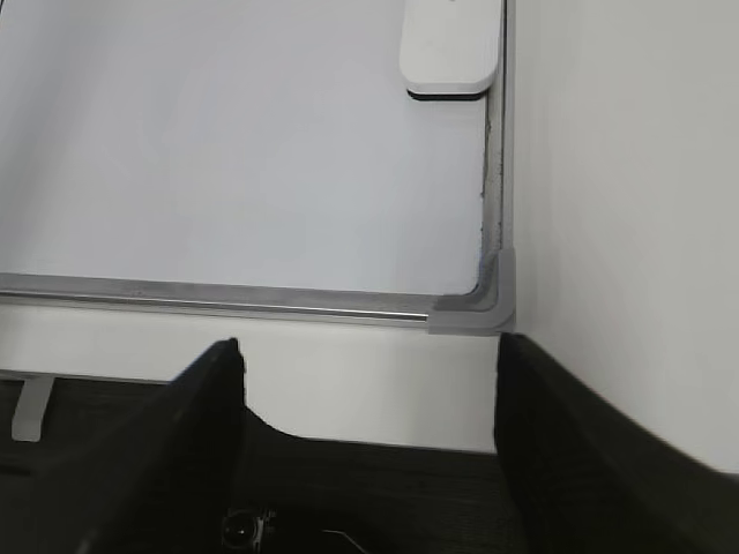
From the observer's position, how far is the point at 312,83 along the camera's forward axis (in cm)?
38.3

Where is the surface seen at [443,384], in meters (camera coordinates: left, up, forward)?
(-0.038, -0.069, 0.301)

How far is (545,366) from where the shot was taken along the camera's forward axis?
0.103 meters

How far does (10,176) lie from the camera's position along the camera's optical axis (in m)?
0.388

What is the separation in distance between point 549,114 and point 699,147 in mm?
87

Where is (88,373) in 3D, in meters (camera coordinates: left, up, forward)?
(0.164, -0.068, 0.329)

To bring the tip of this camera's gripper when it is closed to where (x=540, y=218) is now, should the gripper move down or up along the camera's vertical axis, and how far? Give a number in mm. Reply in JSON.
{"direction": "up", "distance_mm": 47}

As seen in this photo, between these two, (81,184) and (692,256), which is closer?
(692,256)

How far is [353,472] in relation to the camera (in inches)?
33.17

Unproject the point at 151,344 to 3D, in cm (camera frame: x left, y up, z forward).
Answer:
(12.8, -5.1, 33.0)

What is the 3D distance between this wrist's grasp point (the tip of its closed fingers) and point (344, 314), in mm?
191

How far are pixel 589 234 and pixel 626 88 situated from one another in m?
0.104

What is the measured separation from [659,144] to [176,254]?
0.297 metres

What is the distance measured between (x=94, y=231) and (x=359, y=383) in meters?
0.196

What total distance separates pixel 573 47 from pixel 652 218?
5.07 inches

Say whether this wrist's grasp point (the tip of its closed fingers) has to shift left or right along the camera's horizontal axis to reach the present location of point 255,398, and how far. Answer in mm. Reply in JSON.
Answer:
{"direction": "left", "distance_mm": 63}

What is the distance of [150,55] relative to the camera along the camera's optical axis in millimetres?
412

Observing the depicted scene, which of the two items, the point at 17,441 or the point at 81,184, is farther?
the point at 17,441

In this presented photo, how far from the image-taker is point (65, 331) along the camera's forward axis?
340 mm

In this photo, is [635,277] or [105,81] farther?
[105,81]

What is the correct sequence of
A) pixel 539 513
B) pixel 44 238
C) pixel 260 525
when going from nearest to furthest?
pixel 539 513, pixel 44 238, pixel 260 525

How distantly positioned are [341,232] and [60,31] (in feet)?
0.938

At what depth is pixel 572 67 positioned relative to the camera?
0.367 meters

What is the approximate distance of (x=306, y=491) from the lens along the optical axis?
839 millimetres

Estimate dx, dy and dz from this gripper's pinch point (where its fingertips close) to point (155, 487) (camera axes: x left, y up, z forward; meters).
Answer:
(0.027, -0.005, -0.047)

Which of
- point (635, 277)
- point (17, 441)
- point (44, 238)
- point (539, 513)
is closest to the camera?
point (539, 513)

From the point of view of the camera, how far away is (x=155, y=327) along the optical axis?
0.334 meters
